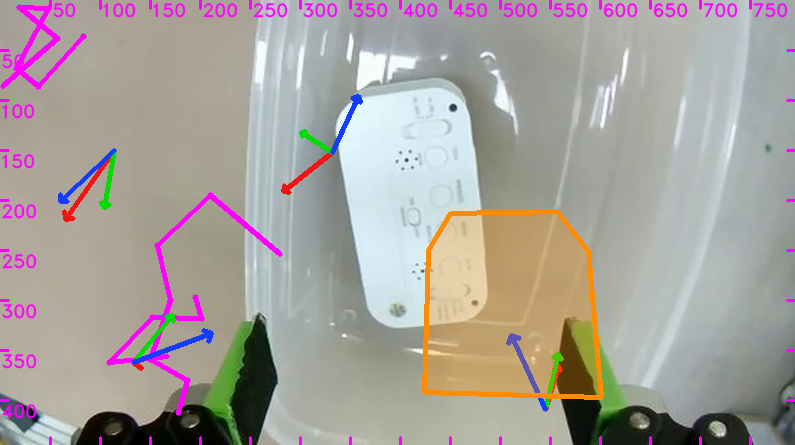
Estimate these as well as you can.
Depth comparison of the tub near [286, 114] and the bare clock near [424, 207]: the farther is the bare clock.
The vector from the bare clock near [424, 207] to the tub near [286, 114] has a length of 9.3 cm.
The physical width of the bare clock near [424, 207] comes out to 7.2 cm.
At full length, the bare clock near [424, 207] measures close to 13.9 cm.
